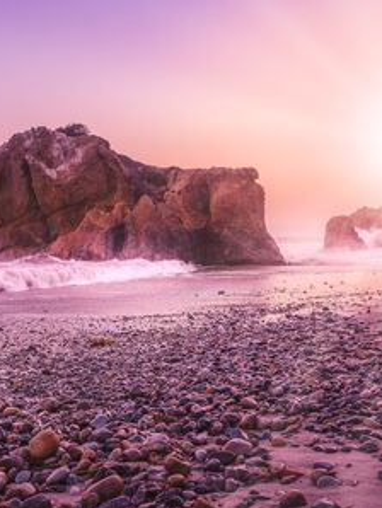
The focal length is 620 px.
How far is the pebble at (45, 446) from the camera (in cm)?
474.2
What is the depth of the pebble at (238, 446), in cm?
455.5
